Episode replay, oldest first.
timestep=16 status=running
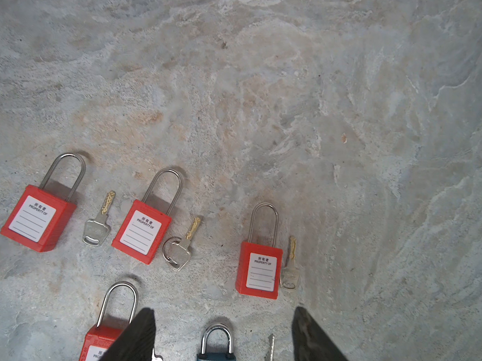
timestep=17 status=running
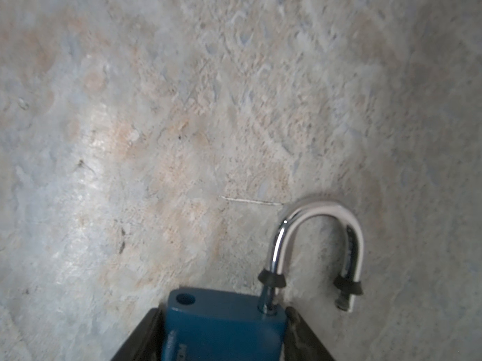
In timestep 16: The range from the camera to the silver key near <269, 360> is 235 mm.
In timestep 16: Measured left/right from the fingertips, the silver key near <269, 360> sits 55 mm to the right.
